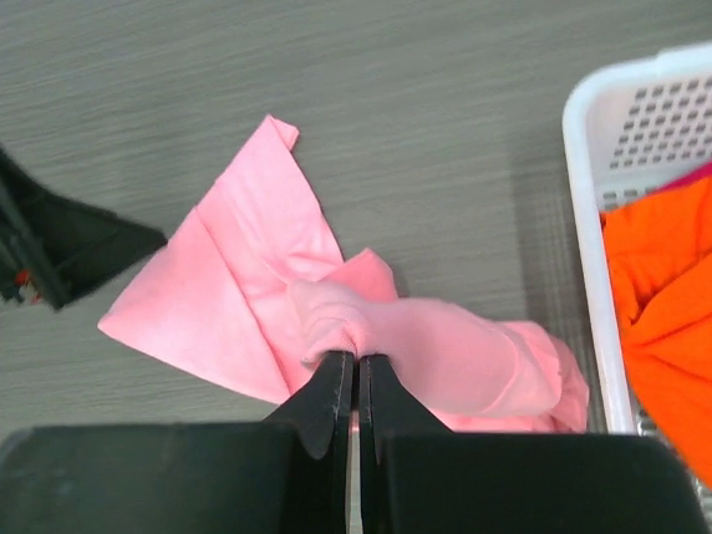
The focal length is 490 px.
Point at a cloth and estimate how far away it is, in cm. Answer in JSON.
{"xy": [683, 254], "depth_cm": 33.3}
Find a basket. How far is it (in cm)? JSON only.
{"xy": [651, 118], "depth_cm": 33.0}
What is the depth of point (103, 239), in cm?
30.1
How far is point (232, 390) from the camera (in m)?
0.42
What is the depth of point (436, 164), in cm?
42.8
